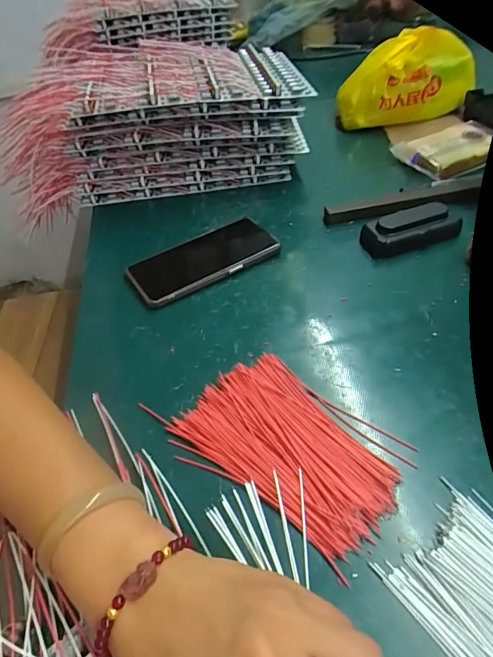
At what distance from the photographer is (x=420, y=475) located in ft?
0.958

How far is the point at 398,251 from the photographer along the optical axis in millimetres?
456

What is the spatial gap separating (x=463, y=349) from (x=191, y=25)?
33.29 inches

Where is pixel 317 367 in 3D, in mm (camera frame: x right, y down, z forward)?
(61, 33, 362)

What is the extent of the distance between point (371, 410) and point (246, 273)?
0.201 meters

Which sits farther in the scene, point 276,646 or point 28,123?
point 28,123

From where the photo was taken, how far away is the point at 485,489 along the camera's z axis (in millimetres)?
282

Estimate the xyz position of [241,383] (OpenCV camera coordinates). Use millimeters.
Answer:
(-4, 45, 349)

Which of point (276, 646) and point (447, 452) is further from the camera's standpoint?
point (447, 452)

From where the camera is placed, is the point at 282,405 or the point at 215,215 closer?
the point at 282,405

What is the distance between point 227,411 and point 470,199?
1.288 feet

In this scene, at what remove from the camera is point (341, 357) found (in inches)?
14.62

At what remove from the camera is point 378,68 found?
621mm

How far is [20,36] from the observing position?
942mm

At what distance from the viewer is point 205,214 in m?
0.552

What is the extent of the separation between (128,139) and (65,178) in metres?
0.115

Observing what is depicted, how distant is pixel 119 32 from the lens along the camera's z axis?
843 millimetres

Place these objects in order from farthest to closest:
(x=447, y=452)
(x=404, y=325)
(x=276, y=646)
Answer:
(x=404, y=325) → (x=447, y=452) → (x=276, y=646)

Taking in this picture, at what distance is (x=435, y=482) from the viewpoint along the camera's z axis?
288 millimetres

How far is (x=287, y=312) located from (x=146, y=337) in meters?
0.137

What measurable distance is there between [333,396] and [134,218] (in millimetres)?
389

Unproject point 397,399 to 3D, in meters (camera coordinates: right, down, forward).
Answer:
(0.121, 0.057, 0.340)

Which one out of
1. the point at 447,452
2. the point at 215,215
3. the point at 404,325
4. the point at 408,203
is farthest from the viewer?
the point at 215,215
